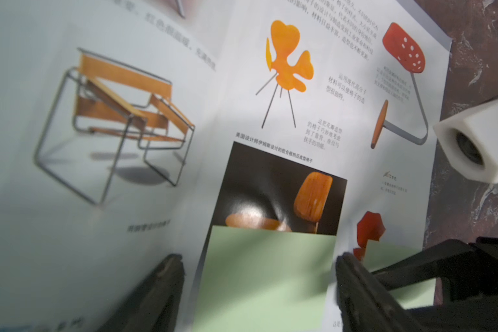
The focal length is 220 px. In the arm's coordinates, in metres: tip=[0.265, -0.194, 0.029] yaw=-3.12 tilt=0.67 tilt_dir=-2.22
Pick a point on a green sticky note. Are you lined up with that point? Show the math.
Green sticky note: at (265, 285)
Going straight down, the gripper lands at: (243, 244)
Offset right in the image ≈ 0.013 m
Offset up in the image ≈ -0.021 m
Image right, in the arm's axes = (cos(yaw), sin(yaw)) = (cos(-3.12), sin(-3.12)) = (-1.000, -0.022)
Image up, in the arm's axes = (-sin(yaw), cos(yaw)) = (0.022, -1.000)
Move = offset right * image right + offset up * image up = 0.013 * (-1.000, -0.022) + (-0.021) * (0.022, -1.000) = (-0.013, 0.021) m
Target = tip + move = (0.265, -0.194) + (-0.013, 0.021) = (0.252, -0.173) m
Distance to move = sqrt((-0.013)^2 + 0.021^2) = 0.025 m
Lined up (within 0.02 m)? 0.025 >= 0.02, so no
